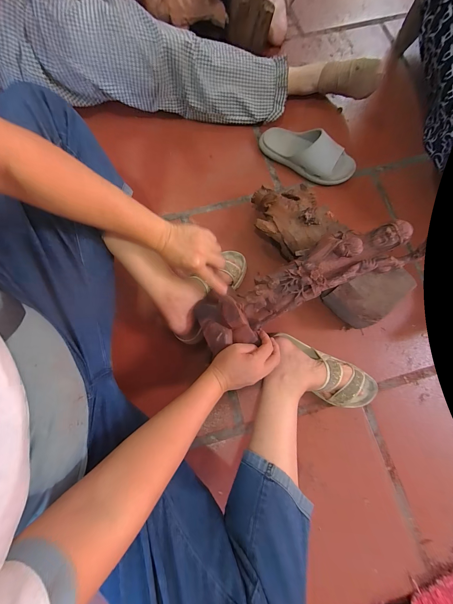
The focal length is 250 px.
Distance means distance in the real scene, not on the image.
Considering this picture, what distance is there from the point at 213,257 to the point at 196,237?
0.043 meters

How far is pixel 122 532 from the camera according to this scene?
228mm

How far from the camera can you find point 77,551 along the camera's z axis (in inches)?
7.93

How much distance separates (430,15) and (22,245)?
1021 mm

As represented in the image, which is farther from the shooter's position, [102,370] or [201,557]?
[102,370]

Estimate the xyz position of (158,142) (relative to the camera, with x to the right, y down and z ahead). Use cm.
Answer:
(-18.0, -42.3, 66.2)

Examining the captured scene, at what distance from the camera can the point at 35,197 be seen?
0.283 m

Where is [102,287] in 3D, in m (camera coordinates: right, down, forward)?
(-0.207, -0.025, 0.418)

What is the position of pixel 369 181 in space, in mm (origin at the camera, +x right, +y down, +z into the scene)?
(375, -318, 655)

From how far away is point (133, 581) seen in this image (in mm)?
278

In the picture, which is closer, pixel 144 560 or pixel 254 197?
pixel 144 560

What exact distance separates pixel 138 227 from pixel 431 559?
76.9 centimetres

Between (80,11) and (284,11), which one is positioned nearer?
(80,11)

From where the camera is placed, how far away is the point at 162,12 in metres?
0.572

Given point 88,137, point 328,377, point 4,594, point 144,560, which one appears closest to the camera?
point 4,594

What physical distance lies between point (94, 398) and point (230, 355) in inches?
7.99

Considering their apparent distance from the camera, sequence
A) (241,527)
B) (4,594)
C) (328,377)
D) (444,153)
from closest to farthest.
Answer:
(4,594)
(241,527)
(328,377)
(444,153)

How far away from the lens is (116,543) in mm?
223

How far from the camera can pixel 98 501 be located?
0.235 metres

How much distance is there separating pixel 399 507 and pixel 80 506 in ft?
1.843

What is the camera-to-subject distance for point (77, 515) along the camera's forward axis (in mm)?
222

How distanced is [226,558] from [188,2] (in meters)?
1.080

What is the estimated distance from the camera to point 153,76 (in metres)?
0.582
